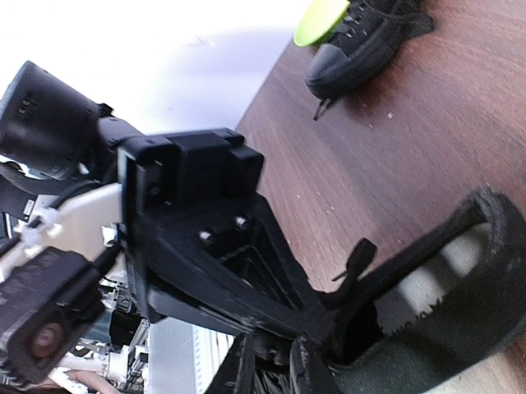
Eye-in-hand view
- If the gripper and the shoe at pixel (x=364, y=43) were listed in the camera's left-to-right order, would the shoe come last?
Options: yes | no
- yes
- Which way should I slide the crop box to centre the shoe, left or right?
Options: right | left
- right
